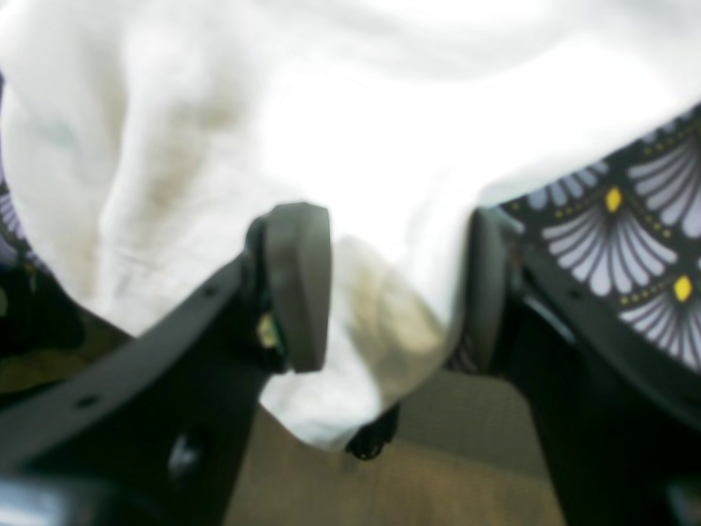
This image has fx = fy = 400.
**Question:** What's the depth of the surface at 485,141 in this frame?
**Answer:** Its depth is about 0.108 m.

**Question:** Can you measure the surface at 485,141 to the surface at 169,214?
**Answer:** They're about 0.108 m apart.

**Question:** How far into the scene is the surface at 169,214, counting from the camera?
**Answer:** That's 0.147 m.

